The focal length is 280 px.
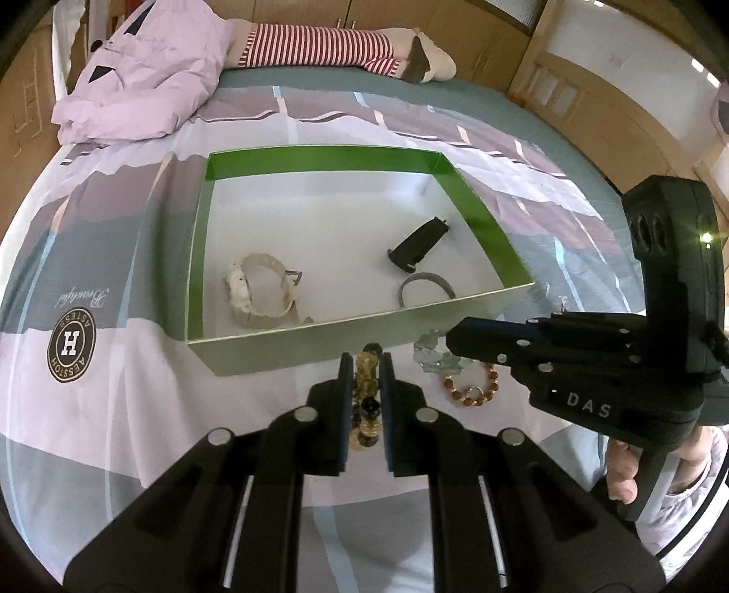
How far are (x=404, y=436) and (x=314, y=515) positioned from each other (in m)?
0.15

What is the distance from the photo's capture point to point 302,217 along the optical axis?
0.978 feet

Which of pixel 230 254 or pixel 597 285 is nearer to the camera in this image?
pixel 230 254

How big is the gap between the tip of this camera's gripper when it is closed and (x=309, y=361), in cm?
9.1

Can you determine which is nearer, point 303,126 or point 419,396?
point 419,396

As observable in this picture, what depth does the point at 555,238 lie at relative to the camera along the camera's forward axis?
0.37m

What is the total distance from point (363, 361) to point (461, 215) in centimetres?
24.8

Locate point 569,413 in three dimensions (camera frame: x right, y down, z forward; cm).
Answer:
(7.9, 4.7, 7.9)

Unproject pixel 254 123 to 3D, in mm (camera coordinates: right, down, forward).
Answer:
(-194, -293, 402)

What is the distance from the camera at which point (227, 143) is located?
1.172 ft

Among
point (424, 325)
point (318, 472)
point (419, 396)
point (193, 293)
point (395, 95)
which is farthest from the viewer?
point (395, 95)

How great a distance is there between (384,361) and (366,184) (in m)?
0.27

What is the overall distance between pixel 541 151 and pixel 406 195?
0.65m

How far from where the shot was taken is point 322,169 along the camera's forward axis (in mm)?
291

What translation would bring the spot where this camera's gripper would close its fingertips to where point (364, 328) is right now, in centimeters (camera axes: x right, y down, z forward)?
(0.0, -1.0, 5.1)

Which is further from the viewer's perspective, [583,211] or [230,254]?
[583,211]

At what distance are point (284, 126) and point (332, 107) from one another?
136 millimetres

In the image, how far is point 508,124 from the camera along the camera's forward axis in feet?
2.53

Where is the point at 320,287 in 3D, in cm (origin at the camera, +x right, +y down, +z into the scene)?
(-4.0, -0.4, 25.6)

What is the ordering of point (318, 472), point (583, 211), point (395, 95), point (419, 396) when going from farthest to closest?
point (395, 95), point (583, 211), point (419, 396), point (318, 472)

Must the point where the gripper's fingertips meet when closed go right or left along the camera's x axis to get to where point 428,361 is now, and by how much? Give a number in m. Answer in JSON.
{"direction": "right", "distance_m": 0.043}

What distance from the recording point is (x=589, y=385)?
7.8 cm

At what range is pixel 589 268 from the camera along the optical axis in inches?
15.08

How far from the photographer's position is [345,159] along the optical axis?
288 millimetres

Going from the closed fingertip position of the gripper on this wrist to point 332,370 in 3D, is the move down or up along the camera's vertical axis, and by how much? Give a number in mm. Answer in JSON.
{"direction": "down", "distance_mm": 29}

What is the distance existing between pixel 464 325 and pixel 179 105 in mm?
556

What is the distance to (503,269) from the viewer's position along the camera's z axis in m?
0.26
